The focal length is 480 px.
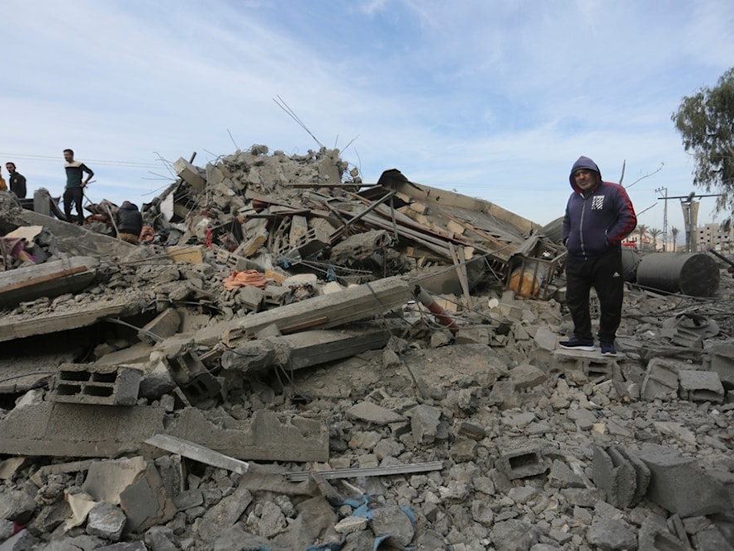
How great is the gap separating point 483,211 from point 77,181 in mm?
9403

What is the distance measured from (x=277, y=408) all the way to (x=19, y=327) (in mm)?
2200

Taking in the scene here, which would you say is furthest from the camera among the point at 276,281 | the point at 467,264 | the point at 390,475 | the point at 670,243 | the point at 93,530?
the point at 670,243

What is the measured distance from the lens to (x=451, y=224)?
9781 mm

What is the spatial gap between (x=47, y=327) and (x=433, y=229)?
6.65 m

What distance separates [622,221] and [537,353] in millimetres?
1527

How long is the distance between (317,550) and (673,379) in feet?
11.2

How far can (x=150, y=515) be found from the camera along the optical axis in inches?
99.3

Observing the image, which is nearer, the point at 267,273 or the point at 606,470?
the point at 606,470

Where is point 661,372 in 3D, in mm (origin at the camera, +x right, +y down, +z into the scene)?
(2555, 838, 4211)

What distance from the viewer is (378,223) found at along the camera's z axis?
8.41 m

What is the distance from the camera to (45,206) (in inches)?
398

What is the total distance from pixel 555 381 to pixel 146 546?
3.51m

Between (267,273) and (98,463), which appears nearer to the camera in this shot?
(98,463)

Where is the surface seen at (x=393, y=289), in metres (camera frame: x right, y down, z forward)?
(0.24, 0.13, 4.31)

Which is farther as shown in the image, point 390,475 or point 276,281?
point 276,281

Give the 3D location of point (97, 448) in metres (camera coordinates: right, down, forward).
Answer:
(-1.65, 1.06, 2.88)

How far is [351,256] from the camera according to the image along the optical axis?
293 inches

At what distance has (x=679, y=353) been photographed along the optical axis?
473cm

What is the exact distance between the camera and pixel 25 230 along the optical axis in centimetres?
690

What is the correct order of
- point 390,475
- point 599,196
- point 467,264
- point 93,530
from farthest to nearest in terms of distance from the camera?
point 467,264, point 599,196, point 390,475, point 93,530

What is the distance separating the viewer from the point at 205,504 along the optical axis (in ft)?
8.80

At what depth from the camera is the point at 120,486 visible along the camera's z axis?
2.65 metres
